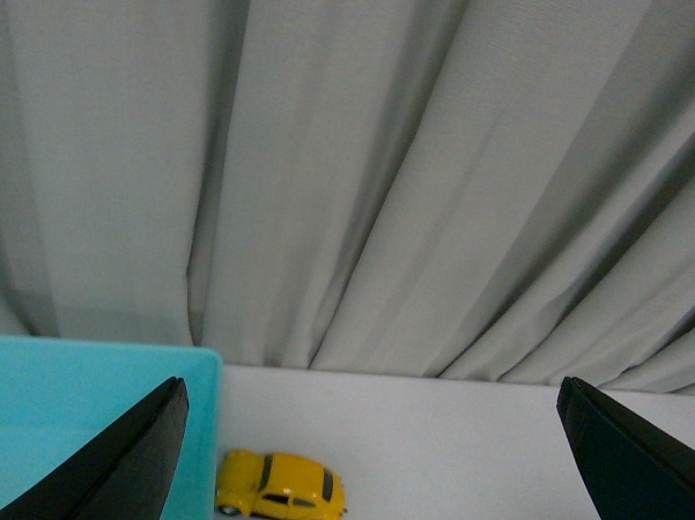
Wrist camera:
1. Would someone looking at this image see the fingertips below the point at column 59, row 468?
No.
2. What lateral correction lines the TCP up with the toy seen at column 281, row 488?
Left: 4.1cm.
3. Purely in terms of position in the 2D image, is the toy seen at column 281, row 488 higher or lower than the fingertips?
Lower.
